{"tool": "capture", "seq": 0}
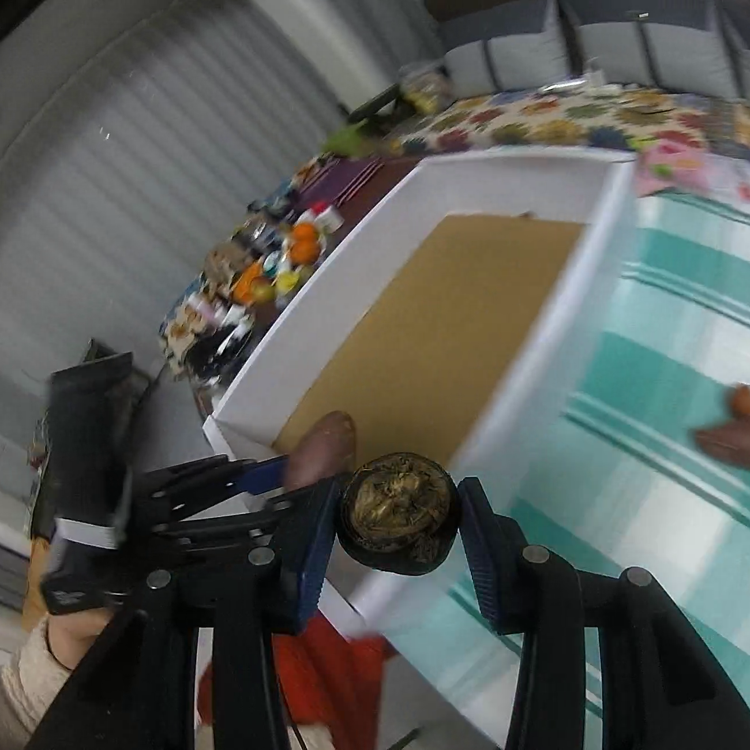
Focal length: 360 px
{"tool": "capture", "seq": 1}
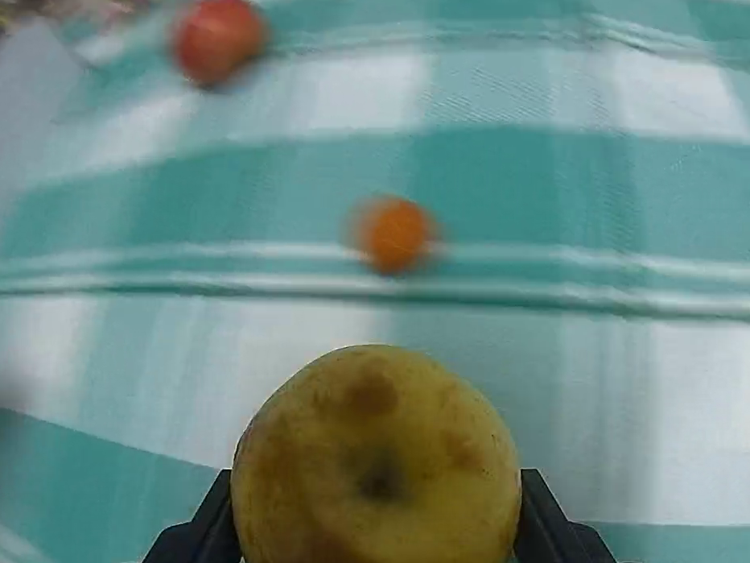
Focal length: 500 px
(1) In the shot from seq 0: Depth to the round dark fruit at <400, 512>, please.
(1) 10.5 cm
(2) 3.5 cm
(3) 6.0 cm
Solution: 1
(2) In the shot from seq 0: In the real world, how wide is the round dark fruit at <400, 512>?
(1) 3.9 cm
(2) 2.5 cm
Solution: 1
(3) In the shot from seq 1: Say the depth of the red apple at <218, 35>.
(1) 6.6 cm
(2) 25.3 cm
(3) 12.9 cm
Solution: 2
